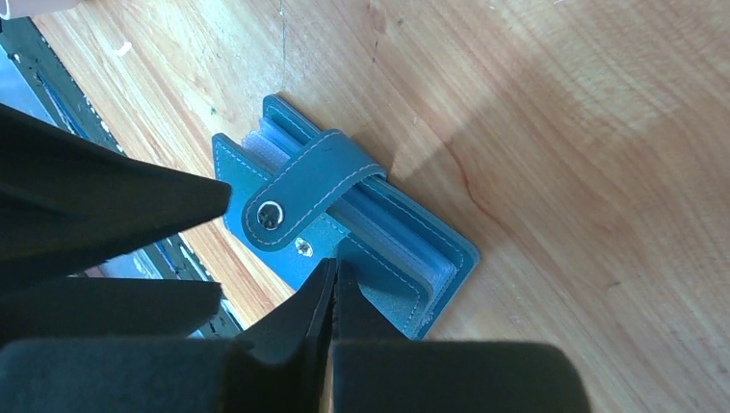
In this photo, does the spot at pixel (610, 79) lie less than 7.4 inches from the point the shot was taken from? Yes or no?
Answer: Yes.
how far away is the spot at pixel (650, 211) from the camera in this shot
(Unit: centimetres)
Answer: 9.5
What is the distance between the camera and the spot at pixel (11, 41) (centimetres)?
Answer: 40.8
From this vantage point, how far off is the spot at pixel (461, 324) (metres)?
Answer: 0.154
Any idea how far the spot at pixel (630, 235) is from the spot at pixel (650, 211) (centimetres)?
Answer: 0.8
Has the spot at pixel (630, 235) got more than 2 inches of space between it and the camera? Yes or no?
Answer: Yes.
